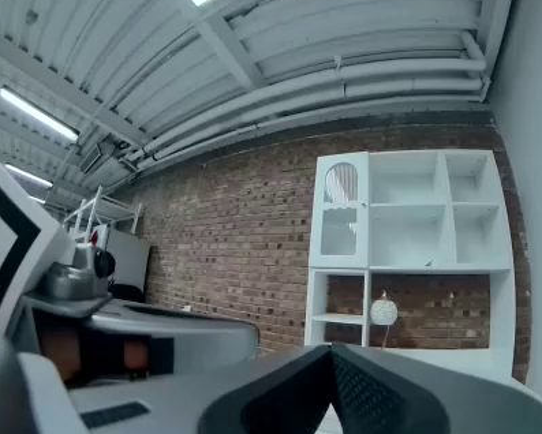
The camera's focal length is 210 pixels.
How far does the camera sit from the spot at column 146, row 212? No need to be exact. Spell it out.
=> One hundred thirteen inches
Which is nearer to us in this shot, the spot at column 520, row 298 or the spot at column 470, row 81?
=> The spot at column 520, row 298
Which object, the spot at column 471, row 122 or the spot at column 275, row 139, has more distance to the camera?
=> The spot at column 275, row 139
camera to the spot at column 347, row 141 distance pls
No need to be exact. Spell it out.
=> Sixty inches
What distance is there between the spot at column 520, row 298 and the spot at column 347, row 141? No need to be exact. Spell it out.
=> Sixty-five inches
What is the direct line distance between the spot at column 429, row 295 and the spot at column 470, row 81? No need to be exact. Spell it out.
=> Fifty-eight inches
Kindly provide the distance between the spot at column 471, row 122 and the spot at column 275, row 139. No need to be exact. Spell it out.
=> Sixty-seven inches
